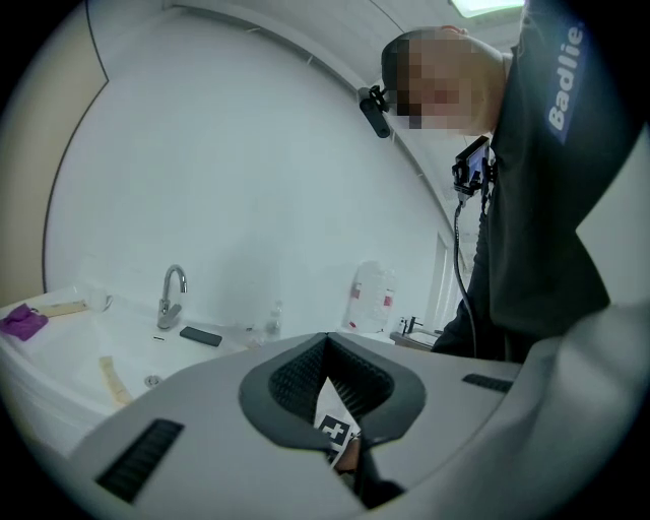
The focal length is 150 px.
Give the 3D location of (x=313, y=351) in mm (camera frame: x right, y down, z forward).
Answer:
(-7, 58, 88)

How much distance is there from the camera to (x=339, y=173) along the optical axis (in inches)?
37.55

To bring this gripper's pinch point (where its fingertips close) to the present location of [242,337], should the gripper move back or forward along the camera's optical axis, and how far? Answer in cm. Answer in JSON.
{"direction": "forward", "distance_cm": 46.6}

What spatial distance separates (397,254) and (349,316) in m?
0.831

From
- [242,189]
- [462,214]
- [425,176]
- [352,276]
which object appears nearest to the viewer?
[242,189]

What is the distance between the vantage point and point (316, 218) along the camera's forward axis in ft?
2.824

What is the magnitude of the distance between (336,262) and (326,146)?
2.542 ft

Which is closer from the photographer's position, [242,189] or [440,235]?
[242,189]

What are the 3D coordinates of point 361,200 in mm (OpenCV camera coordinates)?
(270, -453, 1089)

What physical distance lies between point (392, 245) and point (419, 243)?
2.486ft

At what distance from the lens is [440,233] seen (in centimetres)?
252.2

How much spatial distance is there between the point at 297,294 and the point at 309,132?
3.231 ft

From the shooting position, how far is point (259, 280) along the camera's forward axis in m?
0.685

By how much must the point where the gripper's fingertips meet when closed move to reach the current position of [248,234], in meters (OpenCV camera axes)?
(-0.354, -0.175, 0.534)

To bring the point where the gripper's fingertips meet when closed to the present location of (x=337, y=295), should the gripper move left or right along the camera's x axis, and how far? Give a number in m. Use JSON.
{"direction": "right", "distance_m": 0.074}

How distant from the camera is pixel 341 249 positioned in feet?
3.233

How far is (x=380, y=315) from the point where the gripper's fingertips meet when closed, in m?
0.932

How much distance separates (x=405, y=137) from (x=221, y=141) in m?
1.767

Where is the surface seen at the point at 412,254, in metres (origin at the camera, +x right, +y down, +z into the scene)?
(1.050, -0.078, 1.686)

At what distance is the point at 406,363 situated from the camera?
6.4 cm

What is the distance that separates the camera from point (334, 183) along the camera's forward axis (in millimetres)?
930

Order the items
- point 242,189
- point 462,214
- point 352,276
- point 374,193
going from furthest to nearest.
point 462,214 → point 374,193 → point 352,276 → point 242,189

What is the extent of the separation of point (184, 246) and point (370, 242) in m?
1.145

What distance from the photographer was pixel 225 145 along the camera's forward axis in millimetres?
537

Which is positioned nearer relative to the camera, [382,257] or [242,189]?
[242,189]

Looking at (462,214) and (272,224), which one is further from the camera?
(462,214)

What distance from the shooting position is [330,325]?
95.4cm
